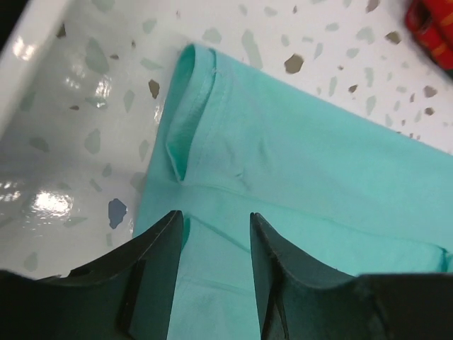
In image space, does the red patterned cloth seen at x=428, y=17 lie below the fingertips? No
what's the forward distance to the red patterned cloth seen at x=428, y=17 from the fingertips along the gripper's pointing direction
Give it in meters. Approximately 0.188 m
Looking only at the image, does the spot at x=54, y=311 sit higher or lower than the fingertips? Lower
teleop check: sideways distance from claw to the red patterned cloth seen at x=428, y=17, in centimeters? 18.9 cm right
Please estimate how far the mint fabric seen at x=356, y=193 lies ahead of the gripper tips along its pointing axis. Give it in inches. Approximately 3.4 in
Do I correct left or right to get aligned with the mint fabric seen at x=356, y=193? Right
